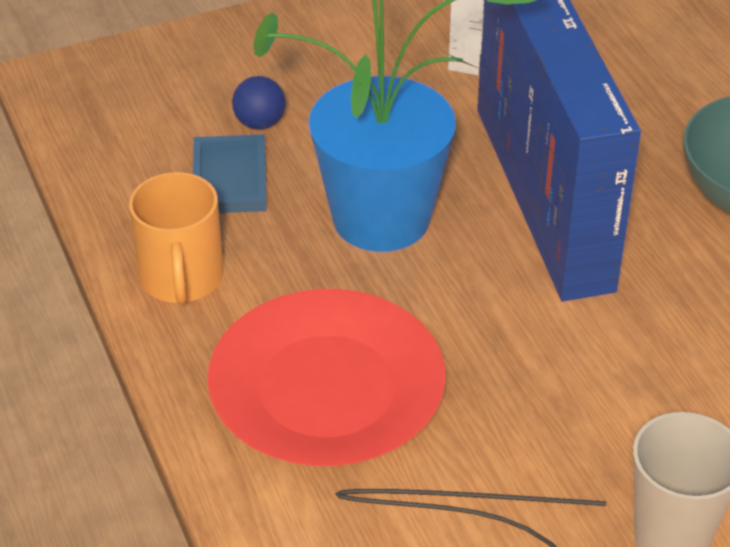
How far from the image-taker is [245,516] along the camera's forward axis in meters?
1.396

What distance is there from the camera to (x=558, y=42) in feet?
5.025

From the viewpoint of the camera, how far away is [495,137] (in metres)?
1.717

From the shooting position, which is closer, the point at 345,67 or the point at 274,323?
the point at 274,323

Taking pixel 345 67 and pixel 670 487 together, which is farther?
pixel 345 67

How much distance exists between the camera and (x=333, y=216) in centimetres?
162.6

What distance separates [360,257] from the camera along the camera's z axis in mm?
1619

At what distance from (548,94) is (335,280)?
0.900 feet

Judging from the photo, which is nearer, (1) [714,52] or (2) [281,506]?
(2) [281,506]

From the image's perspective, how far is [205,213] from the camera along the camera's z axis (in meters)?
1.588

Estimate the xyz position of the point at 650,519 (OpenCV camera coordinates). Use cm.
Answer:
(22.7, 19.6, 131.9)

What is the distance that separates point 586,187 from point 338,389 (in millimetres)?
286

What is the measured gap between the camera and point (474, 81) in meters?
1.816

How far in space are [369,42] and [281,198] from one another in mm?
277

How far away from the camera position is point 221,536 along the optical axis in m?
1.381

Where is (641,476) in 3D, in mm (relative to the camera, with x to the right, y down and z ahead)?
(216, 158, 1291)

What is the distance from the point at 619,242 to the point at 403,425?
272 mm
